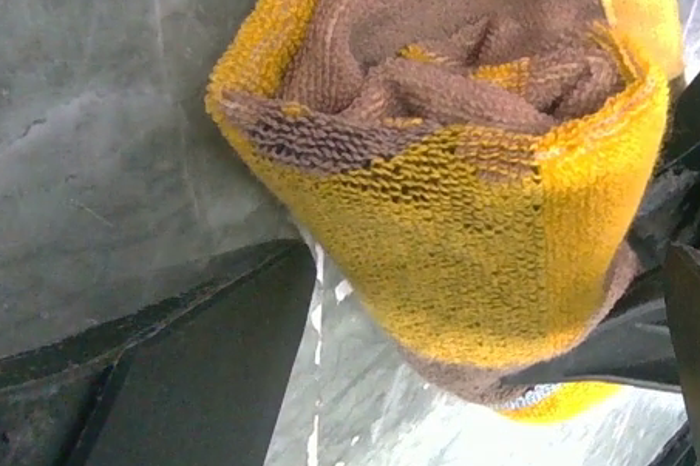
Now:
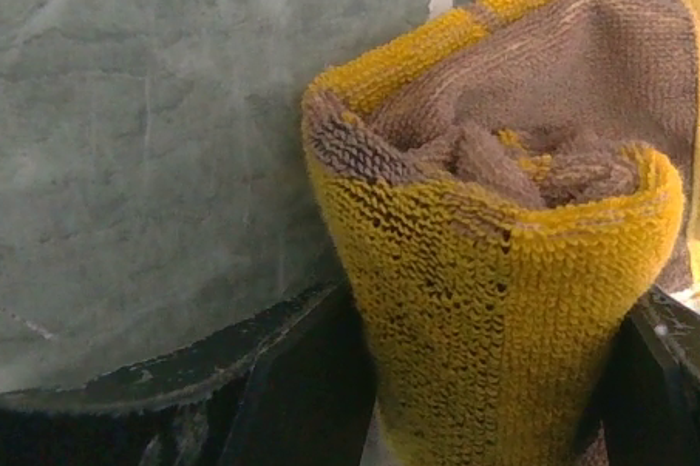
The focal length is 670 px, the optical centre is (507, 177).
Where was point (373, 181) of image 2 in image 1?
moved
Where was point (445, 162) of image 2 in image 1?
moved
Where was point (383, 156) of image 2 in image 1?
moved
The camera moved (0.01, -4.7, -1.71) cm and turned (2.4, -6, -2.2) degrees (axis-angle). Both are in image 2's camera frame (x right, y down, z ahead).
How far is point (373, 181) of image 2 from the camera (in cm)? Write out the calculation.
In image 1: it moved, so can't triangulate
Depth ≈ 10.1 cm
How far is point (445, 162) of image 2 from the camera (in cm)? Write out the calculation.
In image 1: it moved, so can't triangulate
Depth ≈ 11.2 cm
